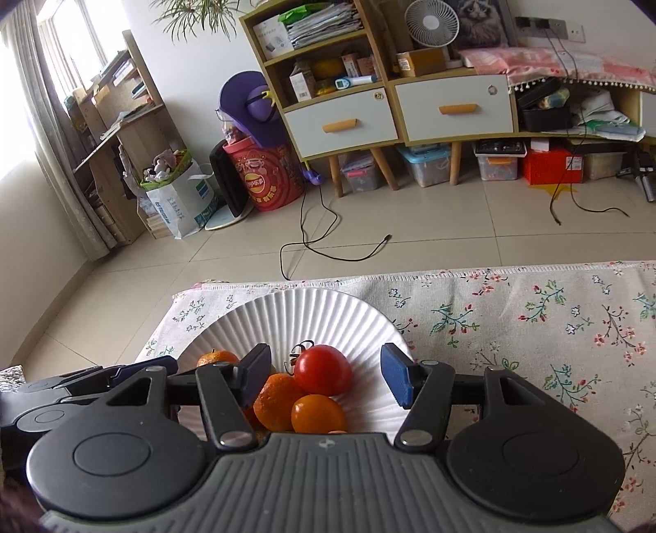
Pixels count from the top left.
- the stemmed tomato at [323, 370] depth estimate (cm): 18.3
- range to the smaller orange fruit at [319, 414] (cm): 16.3
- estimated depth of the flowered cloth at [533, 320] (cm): 19.7
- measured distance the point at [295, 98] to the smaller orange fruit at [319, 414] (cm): 105.0
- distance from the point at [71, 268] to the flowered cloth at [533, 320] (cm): 245.9
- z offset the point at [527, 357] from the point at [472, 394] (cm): 10.0
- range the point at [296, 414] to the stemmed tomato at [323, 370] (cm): 3.2
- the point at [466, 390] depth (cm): 8.1
